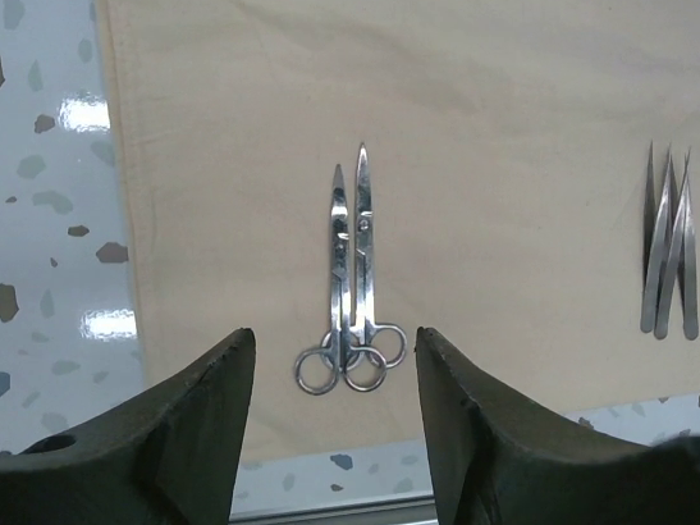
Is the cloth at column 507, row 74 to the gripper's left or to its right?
right
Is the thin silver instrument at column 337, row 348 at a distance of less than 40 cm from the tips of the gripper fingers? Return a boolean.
True
